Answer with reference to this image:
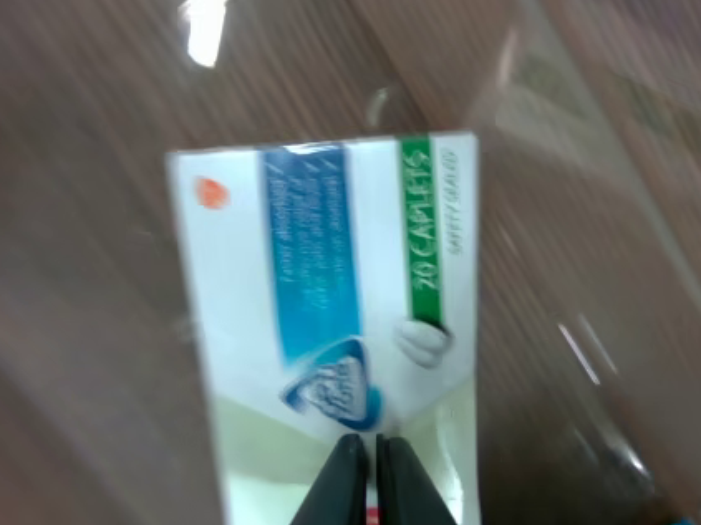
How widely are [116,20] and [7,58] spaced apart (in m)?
0.02

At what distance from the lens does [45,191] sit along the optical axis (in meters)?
0.12

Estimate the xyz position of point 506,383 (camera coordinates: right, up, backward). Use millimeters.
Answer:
(37, -29, -126)

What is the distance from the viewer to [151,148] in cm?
11.7

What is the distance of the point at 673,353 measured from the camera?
12.4 cm

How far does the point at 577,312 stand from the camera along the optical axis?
0.12m

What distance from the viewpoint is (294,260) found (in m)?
0.09

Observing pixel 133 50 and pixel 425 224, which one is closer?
pixel 425 224

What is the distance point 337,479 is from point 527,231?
7.2cm

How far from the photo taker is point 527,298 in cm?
12.2

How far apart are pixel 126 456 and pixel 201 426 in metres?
0.02

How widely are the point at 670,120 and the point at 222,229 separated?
0.10 metres

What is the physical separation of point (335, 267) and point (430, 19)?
59mm

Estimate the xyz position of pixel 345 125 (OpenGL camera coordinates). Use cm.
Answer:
(-0.1, 3.0, -11.6)

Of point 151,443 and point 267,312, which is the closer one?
point 267,312

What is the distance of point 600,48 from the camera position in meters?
0.11

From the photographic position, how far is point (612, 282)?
121 millimetres

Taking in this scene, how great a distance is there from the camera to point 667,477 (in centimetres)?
13.0

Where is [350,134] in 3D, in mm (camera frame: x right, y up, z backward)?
(0, 28, -116)

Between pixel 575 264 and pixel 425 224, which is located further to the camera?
pixel 575 264

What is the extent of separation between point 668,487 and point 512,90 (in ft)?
0.35
